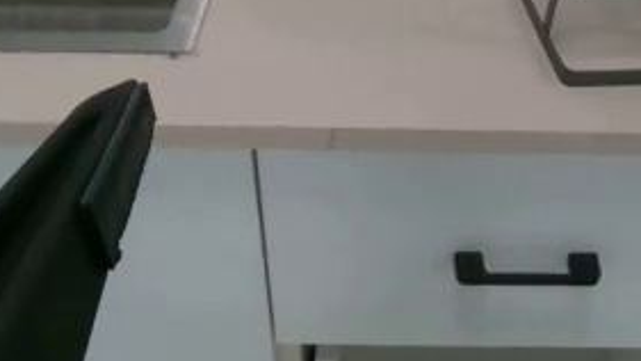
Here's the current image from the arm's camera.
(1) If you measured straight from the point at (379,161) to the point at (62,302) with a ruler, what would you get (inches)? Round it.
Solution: 15 inches.
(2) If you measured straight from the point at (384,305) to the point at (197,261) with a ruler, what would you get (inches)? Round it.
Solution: 5 inches.
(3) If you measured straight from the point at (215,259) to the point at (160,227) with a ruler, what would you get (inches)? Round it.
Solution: 2 inches.
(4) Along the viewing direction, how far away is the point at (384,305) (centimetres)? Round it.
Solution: 56 centimetres.
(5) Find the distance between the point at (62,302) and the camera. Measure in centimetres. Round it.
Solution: 10 centimetres.
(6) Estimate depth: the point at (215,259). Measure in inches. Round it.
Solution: 21 inches.
